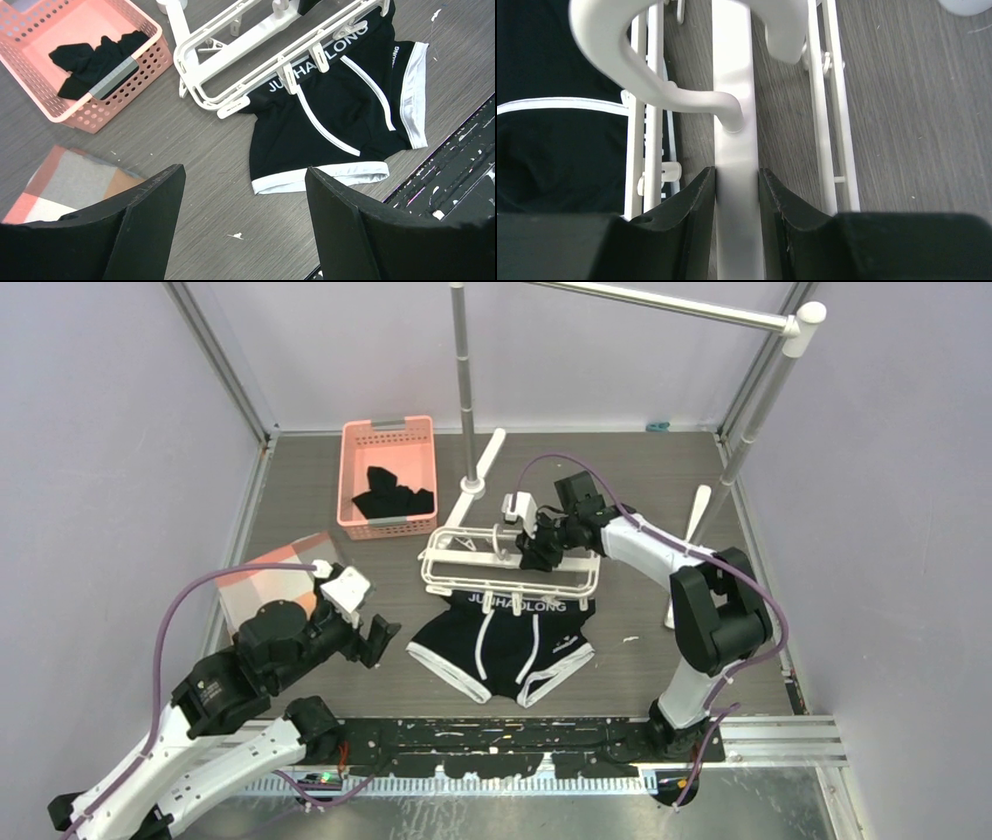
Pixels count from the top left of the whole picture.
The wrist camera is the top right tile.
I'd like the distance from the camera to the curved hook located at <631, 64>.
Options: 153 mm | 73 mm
73 mm
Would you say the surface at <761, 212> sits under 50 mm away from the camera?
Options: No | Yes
No
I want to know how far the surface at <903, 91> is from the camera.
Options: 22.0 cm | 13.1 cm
22.0 cm
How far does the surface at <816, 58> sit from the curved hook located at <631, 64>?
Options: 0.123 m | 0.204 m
0.123 m
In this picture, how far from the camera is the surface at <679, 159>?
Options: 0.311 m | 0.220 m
0.220 m
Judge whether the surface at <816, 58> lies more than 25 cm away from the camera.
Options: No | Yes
No
